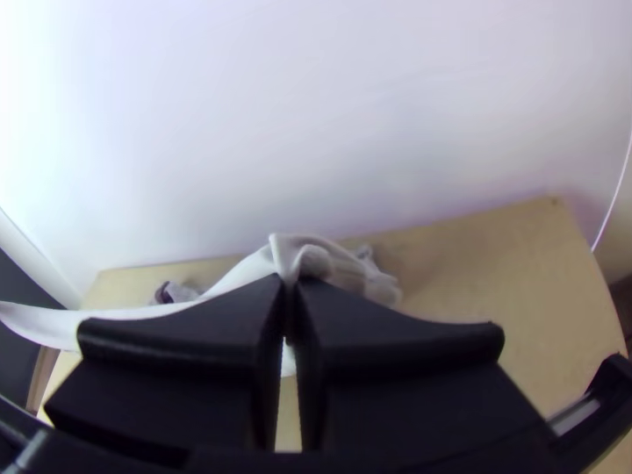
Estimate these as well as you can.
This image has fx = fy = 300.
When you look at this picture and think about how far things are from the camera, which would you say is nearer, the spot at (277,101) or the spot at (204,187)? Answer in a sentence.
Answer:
Between the spot at (277,101) and the spot at (204,187), the lens is nearest to the spot at (277,101).
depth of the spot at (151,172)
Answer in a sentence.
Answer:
Judging by eye, the spot at (151,172) is 0.492 metres from the camera.
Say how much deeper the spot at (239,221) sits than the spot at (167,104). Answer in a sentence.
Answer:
The front-to-back separation from the spot at (167,104) back to the spot at (239,221) is 0.180 metres.
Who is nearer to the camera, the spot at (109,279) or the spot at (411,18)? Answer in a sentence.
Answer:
Looking at the spot at (109,279) and the spot at (411,18), what sits nearer the lens is the spot at (411,18).
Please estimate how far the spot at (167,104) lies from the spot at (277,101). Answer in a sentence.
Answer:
From the spot at (167,104) to the spot at (277,101) it is 0.177 metres.
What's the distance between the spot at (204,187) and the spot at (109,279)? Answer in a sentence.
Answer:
The distance from the spot at (204,187) to the spot at (109,279) is 0.518 metres.
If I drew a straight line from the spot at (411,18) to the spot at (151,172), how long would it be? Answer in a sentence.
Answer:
As the crow flies, the spot at (411,18) to the spot at (151,172) is 0.500 metres.
